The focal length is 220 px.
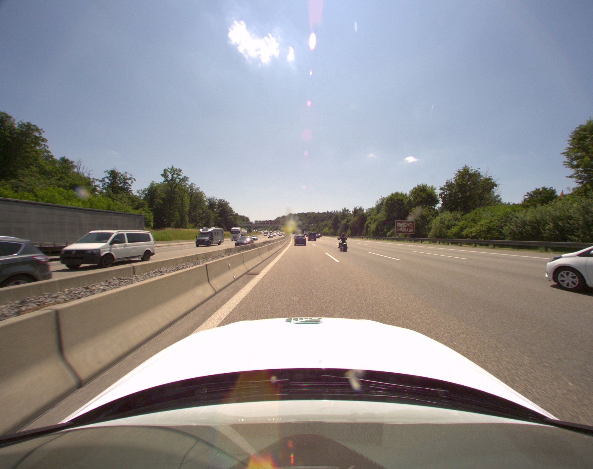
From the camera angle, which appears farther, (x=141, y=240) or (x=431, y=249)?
(x=431, y=249)

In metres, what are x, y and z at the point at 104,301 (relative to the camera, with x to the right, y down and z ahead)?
(-2.47, 0.85, 2.79)

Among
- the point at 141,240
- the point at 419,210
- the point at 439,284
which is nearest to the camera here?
the point at 439,284

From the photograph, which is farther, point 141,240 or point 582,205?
point 582,205

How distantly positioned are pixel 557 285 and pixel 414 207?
4191 cm

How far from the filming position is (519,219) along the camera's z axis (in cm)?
2208

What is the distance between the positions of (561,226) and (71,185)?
74.6 meters

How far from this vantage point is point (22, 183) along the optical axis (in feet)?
131

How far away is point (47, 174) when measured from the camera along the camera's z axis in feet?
173

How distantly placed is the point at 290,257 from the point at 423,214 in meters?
36.6

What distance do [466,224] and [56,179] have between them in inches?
2908

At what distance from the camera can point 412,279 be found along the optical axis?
7221 millimetres

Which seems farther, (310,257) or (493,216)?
(493,216)

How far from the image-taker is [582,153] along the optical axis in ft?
61.3

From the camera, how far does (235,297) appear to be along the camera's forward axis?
17.8ft

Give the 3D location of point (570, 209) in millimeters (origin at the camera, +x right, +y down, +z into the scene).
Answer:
(22826, -1982, 18775)

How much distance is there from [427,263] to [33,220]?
23629 mm

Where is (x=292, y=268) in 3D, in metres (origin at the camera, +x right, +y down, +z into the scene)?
(-0.39, 1.57, 10.11)

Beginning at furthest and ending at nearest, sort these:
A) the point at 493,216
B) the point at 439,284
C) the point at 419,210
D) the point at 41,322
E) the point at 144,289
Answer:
the point at 419,210 > the point at 493,216 > the point at 439,284 > the point at 144,289 > the point at 41,322

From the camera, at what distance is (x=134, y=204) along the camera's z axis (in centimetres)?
6241

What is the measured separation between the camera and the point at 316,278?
25.2ft

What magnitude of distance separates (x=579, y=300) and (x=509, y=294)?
1095 mm

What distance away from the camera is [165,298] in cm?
405
